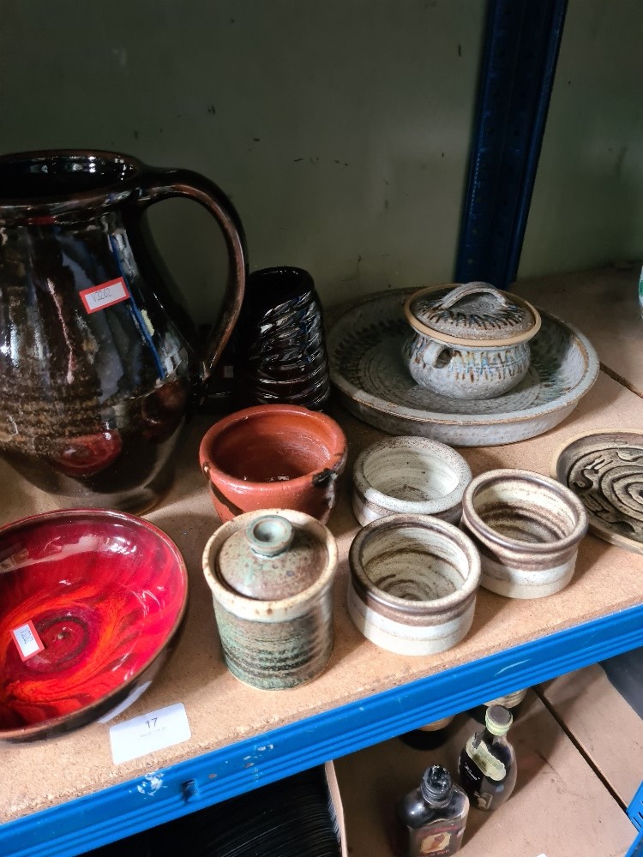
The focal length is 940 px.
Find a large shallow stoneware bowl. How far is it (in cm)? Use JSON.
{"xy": [442, 414], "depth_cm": 87.1}
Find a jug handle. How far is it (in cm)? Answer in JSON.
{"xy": [231, 234], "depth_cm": 74.7}
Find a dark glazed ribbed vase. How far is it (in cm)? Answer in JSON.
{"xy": [281, 342], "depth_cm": 82.4}
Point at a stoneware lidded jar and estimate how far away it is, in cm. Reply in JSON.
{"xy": [273, 596], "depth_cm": 63.3}
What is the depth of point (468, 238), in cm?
111.4
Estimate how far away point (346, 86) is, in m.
0.955
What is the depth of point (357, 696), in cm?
68.1
